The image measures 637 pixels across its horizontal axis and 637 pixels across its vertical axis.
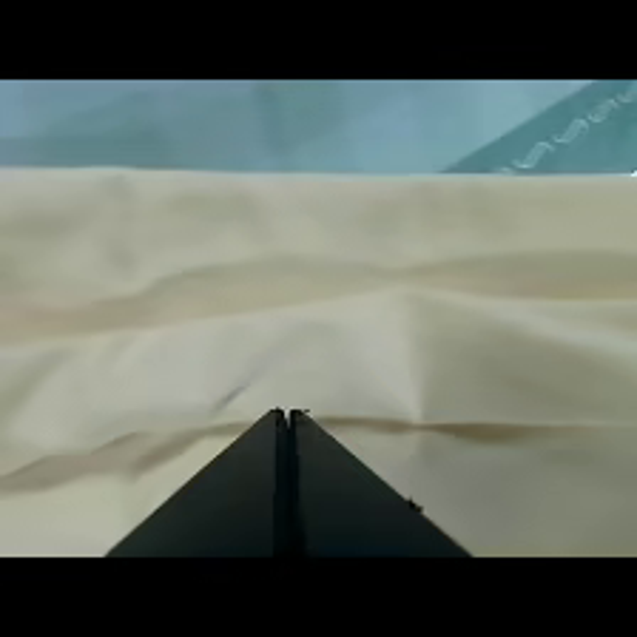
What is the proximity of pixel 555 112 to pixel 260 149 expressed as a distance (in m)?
0.196

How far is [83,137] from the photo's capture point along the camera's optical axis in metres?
0.214

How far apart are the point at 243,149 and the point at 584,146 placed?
0.229m

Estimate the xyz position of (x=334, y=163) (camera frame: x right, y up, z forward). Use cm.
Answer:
(1.5, 6.7, 27.7)

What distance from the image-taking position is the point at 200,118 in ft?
0.782

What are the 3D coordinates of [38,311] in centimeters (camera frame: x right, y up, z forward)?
(-8.1, 0.6, 21.5)

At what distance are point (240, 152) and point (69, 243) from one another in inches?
2.80

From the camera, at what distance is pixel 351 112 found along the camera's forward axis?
28.0 centimetres

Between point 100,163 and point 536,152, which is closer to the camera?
point 100,163

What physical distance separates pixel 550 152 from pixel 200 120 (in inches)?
8.38

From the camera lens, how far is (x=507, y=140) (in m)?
0.343

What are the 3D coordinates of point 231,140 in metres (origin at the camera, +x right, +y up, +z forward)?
(-0.023, 0.068, 0.247)

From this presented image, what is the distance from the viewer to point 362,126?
11.22 inches

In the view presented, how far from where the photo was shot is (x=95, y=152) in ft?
0.711

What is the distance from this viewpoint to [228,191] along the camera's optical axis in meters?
0.249

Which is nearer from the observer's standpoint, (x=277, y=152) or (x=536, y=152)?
(x=277, y=152)

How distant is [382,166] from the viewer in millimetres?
293

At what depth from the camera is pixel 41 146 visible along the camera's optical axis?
0.207m

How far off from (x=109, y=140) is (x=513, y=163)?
21.3cm

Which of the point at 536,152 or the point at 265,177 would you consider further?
the point at 536,152
